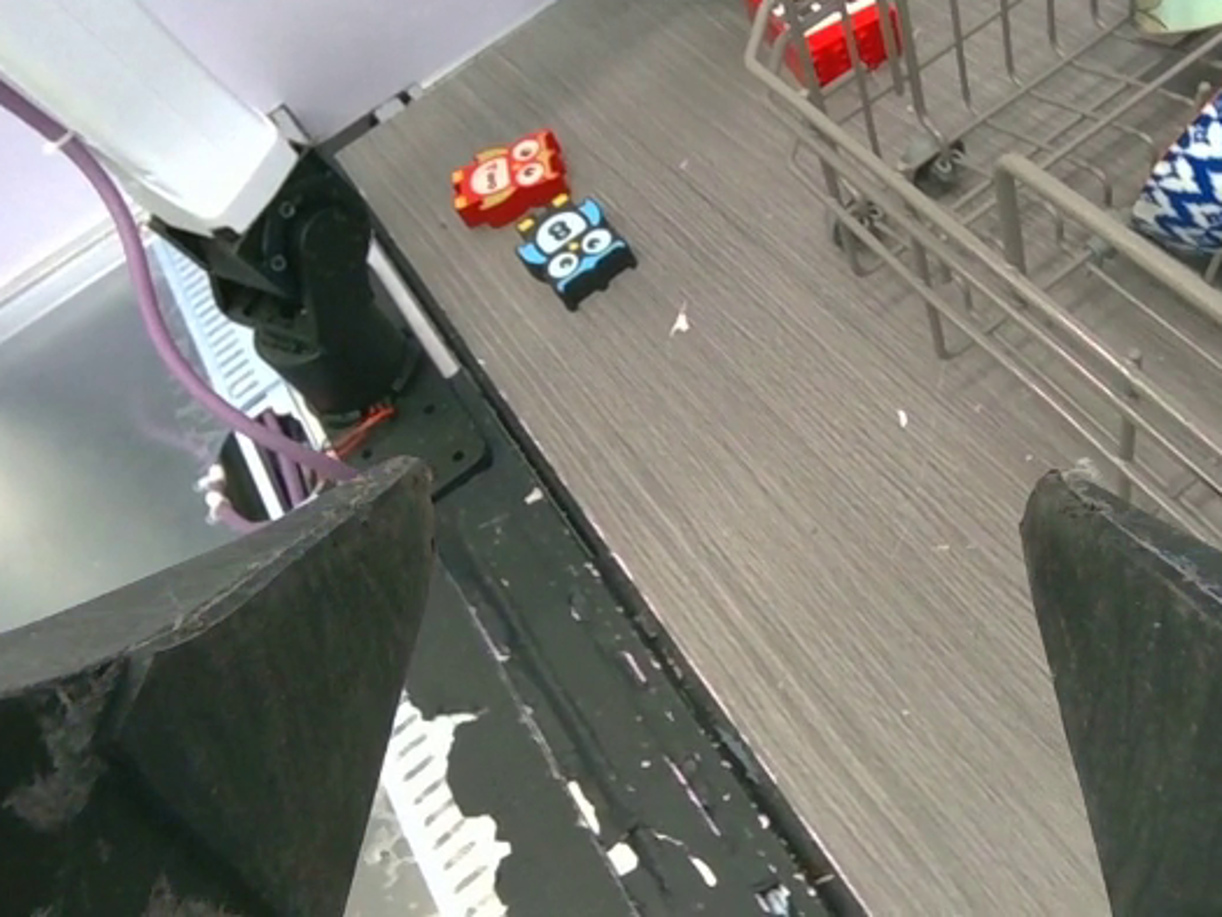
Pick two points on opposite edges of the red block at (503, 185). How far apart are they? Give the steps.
Actual size ≈ 7.3 cm
Edge pixels: (452, 204), (564, 163)
Size in the image = √((564 - 452)² + (204 - 163)²) = 119 px
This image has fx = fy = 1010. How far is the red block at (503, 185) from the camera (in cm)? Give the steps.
Distance = focal length × actual size / size in the image = 1010 × 7.3 / 119 = 62.0 cm
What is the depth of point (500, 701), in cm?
44.5
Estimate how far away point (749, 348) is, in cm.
52.3
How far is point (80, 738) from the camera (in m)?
0.071
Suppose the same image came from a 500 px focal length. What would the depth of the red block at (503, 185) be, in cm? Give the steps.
Distance = focal length × actual size / size in the image = 500 × 7.3 / 119 = 30.7 cm
